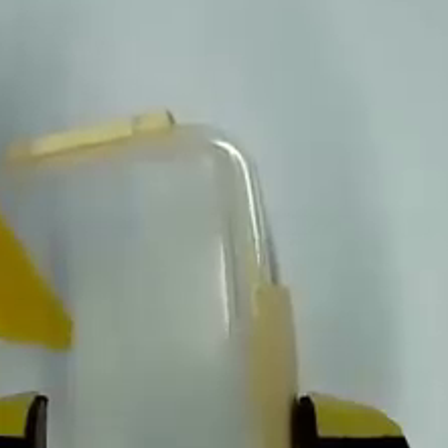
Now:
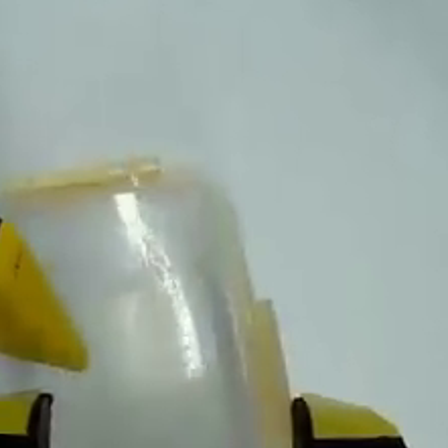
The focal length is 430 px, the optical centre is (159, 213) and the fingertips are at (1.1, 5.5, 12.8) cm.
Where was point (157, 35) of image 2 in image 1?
out of view
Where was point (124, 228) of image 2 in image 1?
[132, 193]
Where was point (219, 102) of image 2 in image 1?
[261, 44]
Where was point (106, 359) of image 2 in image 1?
[112, 333]
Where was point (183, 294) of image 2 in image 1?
[193, 266]
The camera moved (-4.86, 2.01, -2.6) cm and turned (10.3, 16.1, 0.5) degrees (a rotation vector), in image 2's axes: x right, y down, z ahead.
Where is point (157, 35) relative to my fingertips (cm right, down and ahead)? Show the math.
Same point in image 1: out of view, so can't triangulate
Depth by eye ≈ 29.4 cm
Right of the camera ≈ -0.2 cm
Down from the camera ≈ -13.0 cm
Offset = (right, down, depth) - fingertips = (-0.2, -13.0, 29.4) - (1.1, 5.5, 12.8) = (-1.3, -18.5, 16.6) cm
Between the fingers? no
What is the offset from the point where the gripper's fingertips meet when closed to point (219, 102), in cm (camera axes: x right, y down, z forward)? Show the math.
Same point in image 1: (261, 44)
Lens distortion: noticeable, but triangulation still works here
Corrected for the turn = (261, 44) rotated by (-10.3, -16.1, -0.5) degrees = (135, 131)
Parallax in x = 135 - 219 = -84 px
Pixels from centre = 135 - 159 = -24 px
Depth = (focal length · move right - pixels from centre · move ahead) / parallax = (430 · (-4.86) - (-24) · (-2.6)) / (-84) = (-2089.8 - 62.4) / (-84) = -2152.2 / (-84) = 25.6 cm
Right of the camera ≈ 3.7 cm
Down from the camera ≈ -6.8 cm
Offset = (right, down, depth) - fingertips = (3.7, -6.8, 25.6) - (1.1, 5.5, 12.8) = (2.6, -12.3, 12.8) cm
Between the fingers? no
